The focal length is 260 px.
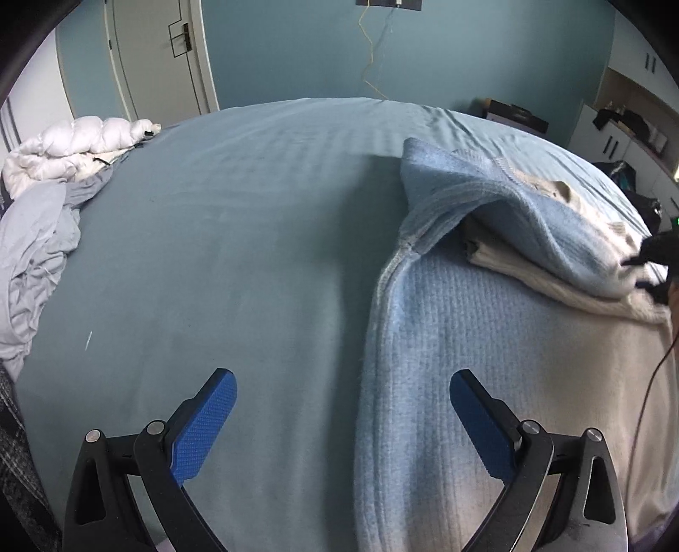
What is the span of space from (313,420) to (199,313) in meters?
0.143

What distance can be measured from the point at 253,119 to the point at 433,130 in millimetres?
406

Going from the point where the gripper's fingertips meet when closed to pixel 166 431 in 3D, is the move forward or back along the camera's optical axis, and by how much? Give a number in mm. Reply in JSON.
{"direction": "back", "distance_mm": 68}

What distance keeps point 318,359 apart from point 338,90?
155.7cm

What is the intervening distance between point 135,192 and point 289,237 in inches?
14.37

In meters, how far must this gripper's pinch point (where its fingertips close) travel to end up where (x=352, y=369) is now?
0.071

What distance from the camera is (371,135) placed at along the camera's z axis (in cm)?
41.8

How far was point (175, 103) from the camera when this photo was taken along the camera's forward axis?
44.33 inches

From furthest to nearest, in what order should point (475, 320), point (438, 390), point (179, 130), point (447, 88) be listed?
point (447, 88), point (179, 130), point (475, 320), point (438, 390)

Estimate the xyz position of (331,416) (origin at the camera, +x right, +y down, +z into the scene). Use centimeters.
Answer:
(-0.7, 8.9, 17.7)

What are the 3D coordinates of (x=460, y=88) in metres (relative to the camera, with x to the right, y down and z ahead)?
(0.692, -1.192, 1.055)

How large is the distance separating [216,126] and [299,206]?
1.409ft

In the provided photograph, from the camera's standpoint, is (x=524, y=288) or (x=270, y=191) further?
(x=270, y=191)

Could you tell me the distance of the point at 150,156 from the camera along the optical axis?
435 millimetres

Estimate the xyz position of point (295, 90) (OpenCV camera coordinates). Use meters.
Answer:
(-0.268, -1.186, 1.169)

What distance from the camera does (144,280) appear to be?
0.794 feet

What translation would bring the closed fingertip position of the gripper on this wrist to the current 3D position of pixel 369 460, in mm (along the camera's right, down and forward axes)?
(19, 71, 12)

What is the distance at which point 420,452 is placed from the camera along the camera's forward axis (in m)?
0.154

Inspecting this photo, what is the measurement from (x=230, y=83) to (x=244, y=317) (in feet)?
5.466

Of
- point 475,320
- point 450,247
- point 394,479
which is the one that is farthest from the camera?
point 450,247

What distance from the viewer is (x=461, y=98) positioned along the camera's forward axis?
43.50 inches

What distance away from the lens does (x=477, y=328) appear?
204mm

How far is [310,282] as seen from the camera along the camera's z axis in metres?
0.241

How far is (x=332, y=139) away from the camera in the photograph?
0.407 meters

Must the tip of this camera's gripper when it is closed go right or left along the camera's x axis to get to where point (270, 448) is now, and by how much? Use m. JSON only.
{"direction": "left", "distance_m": 0.051}

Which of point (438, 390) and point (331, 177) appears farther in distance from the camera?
point (331, 177)

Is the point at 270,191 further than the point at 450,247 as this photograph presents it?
Yes
